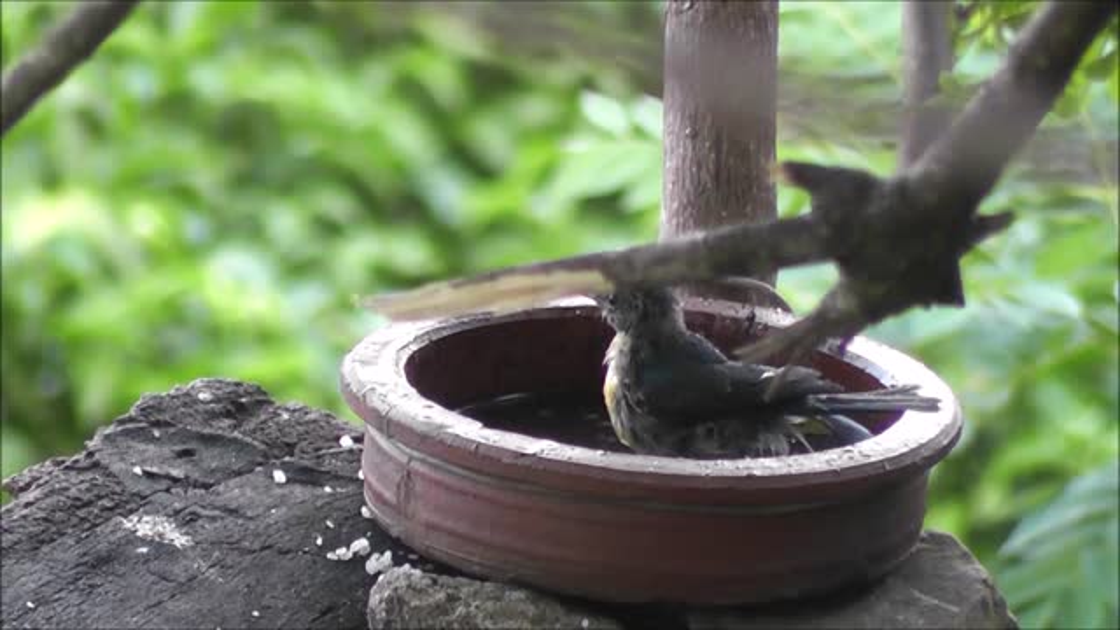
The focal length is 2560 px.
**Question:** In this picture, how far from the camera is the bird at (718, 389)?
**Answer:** Roughly 1036 mm.

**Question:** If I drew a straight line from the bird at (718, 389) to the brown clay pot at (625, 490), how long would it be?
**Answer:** Roughly 114 mm.

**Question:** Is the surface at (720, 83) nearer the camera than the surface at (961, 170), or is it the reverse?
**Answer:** The surface at (961, 170).

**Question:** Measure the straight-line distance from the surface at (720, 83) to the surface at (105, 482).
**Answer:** Roughly 307 mm.

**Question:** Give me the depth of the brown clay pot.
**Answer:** Roughly 935 mm.

